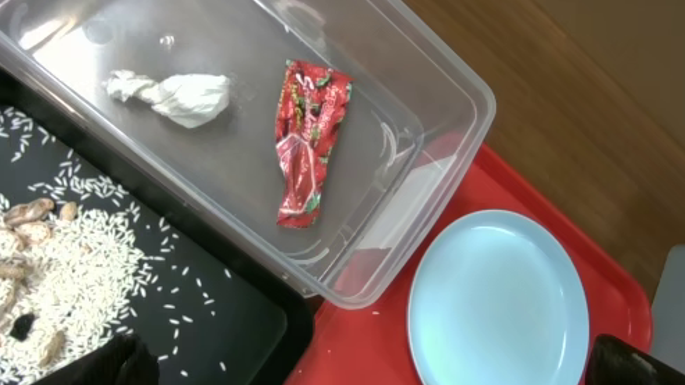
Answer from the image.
Considering the location of the black tray @ (254, 337), what displacement along the camera's left/right, up/down and forward/back would the red wrapper @ (317, 91) need to reach it? Report lengths in centimetres. Positive means right and up and forward.
[-3.9, -18.4, -4.4]

Is the red wrapper narrower than 2 cm or not? (yes/no)
No.

